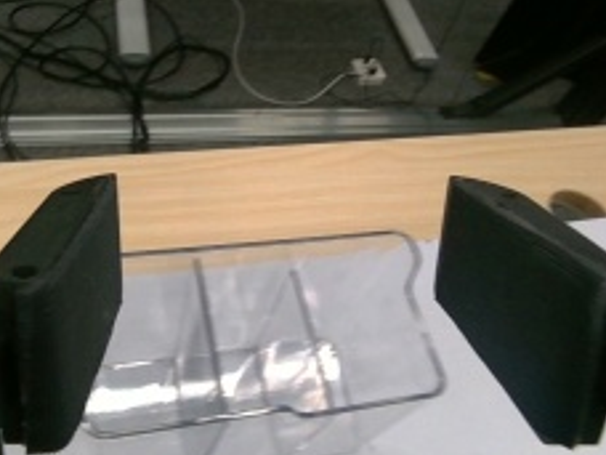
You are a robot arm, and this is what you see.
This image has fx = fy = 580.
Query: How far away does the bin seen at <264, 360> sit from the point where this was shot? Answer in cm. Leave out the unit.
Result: 28.9
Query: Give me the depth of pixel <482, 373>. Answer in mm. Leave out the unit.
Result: 323
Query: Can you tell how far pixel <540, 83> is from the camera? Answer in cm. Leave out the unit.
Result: 138.1
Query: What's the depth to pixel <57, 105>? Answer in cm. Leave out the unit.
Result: 119.5
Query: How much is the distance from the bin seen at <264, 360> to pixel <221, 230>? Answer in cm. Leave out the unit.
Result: 9.8
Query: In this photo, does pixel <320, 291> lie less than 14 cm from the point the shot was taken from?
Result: No.
